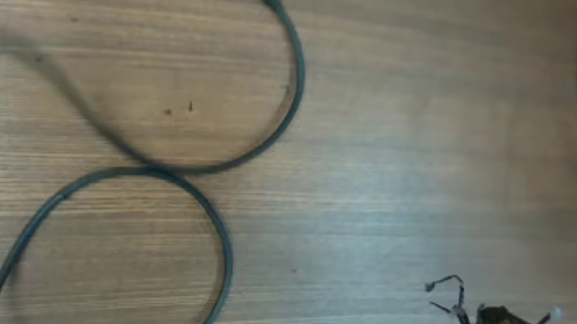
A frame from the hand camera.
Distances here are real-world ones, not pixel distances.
distance from the spot at (x=454, y=274) to the spot at (x=379, y=156):
13 centimetres
true distance the spot at (x=100, y=135) to the spot at (x=318, y=146):
17 centimetres
sensor-to-spot at (x=423, y=306) distance:
47 centimetres
the spot at (x=556, y=234) distance from the spot at (x=556, y=159):
7 centimetres
sensor-to-spot at (x=556, y=159) distance:
53 centimetres
